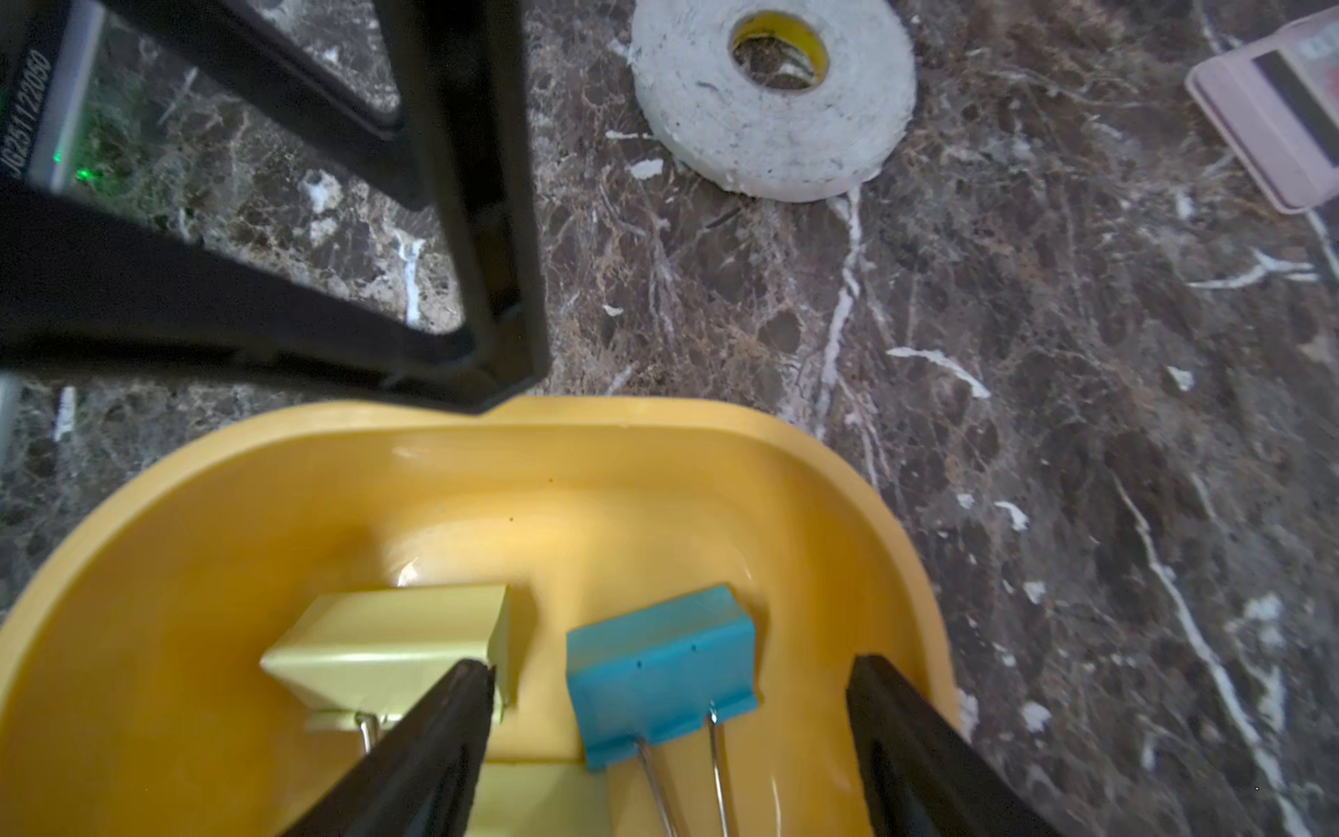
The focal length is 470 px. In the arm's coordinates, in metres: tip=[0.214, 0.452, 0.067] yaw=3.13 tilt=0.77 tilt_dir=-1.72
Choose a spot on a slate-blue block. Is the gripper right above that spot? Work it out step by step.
Slate-blue block: pixel (657, 664)
Where the gripper would land: (650, 659)
Error right in the picture ≈ 0.003 m
Error up in the picture ≈ -0.002 m
Picture right, in the arm's axes = (cos(yaw), sin(yaw)) = (cos(3.13), sin(3.13)) = (-1.000, 0.012)
Picture up, in the arm's axes = (-sin(yaw), cos(yaw)) = (-0.012, -1.000)
Move = error right × picture right + error up × picture up = 0.003 × (-1.000, 0.012) + (-0.002) × (-0.012, -1.000) = (-0.003, 0.002) m
New position = tip + move = (0.214, 0.452) + (-0.003, 0.002) = (0.211, 0.454) m
Length of the move = √((-0.003)² + 0.002²) = 0.004 m
Lined up (within 0.02 m)? 0.004 < 0.02, so yes
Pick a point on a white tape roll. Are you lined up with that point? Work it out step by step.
White tape roll: pixel (792, 146)
Where the gripper would land: (650, 659)
Error right in the picture ≈ 0.053 m
Error up in the picture ≈ 0.171 m
Picture right, in the arm's axes = (cos(yaw), sin(yaw)) = (cos(3.13), sin(3.13)) = (-1.000, 0.012)
Picture up, in the arm's axes = (-sin(yaw), cos(yaw)) = (-0.012, -1.000)
Move = error right × picture right + error up × picture up = 0.053 × (-1.000, 0.012) + 0.171 × (-0.012, -1.000) = (-0.055, -0.170) m
New position = tip + move = (0.214, 0.452) + (-0.055, -0.170) = (0.159, 0.282) m
Length of the move = √((-0.055)² + (-0.170)²) = 0.179 m
Lined up (within 0.02 m)? 0.179 ≥ 0.02, so no
